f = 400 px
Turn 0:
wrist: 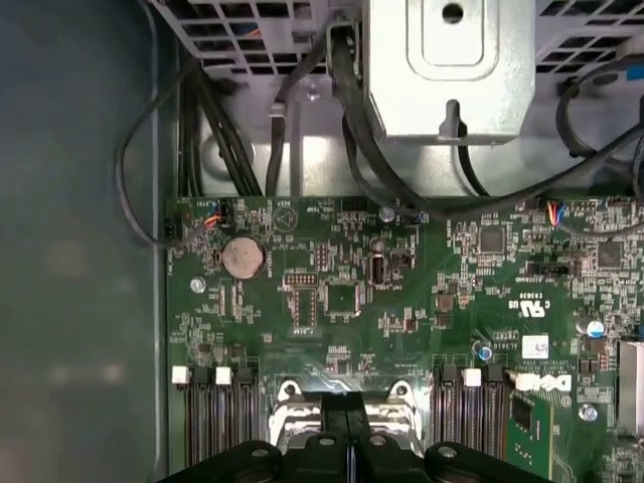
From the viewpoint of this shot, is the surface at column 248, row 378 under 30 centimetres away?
yes
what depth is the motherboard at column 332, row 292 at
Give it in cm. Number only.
20.0
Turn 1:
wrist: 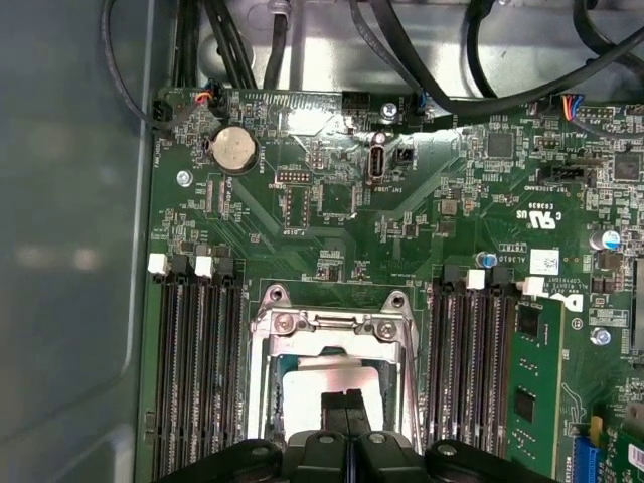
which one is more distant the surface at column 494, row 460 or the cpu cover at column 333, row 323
cpu cover at column 333, row 323
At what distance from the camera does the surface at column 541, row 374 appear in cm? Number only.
15.5
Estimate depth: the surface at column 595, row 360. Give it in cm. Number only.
18.0
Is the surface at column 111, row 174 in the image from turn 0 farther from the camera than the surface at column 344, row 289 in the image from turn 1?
no
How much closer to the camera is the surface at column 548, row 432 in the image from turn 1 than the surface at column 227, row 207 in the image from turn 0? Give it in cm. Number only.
3.7
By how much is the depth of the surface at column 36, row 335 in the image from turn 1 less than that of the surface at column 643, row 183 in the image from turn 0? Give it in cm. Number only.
6.6
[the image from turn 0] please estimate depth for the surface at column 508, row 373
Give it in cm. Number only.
18.8
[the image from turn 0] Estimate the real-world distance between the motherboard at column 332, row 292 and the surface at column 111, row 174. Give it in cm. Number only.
11.1
